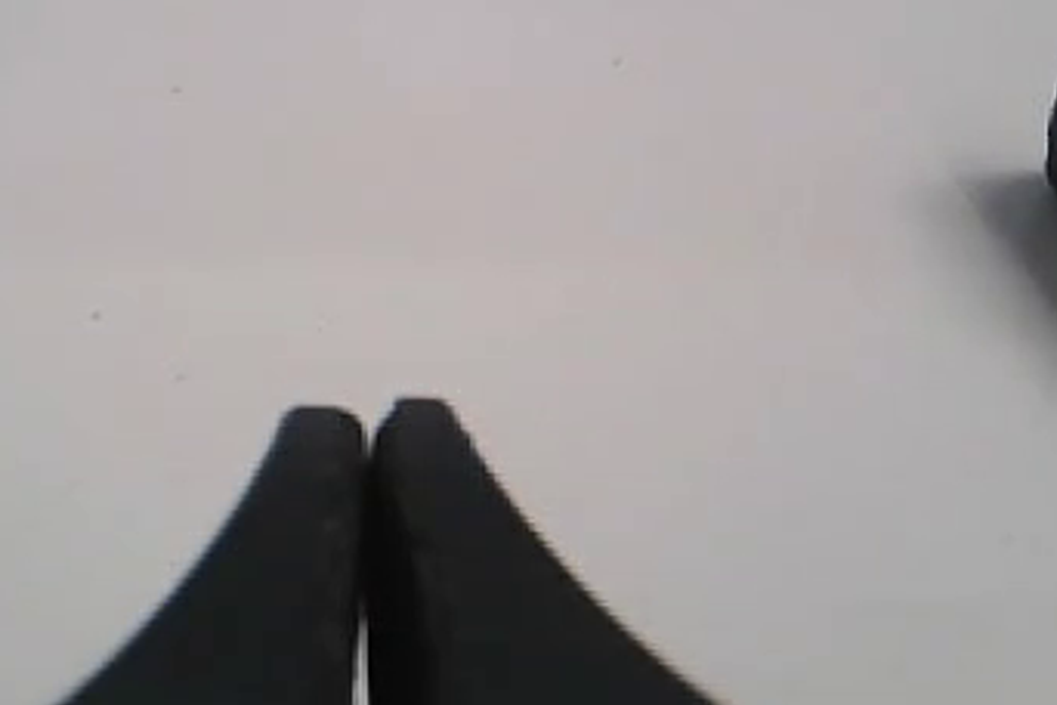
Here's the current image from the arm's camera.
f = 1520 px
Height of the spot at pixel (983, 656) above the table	0 millimetres
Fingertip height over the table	177 millimetres
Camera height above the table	267 millimetres
